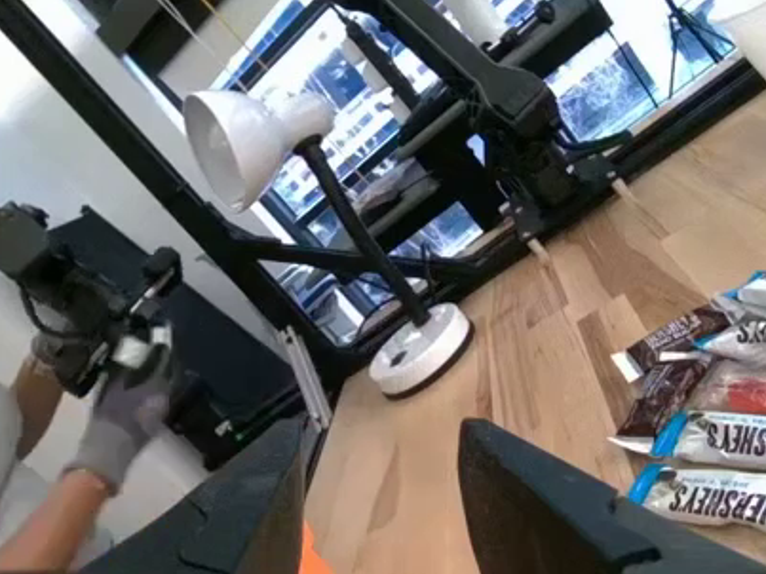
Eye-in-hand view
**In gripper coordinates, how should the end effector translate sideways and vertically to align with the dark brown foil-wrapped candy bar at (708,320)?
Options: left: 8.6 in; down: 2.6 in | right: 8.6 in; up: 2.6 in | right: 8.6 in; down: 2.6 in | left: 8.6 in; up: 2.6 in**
right: 8.6 in; down: 2.6 in

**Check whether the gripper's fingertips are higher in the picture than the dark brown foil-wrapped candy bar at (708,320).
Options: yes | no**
no

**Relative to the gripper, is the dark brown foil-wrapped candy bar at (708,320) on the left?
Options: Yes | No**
No

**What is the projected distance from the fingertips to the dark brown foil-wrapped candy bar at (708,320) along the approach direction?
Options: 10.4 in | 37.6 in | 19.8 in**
10.4 in

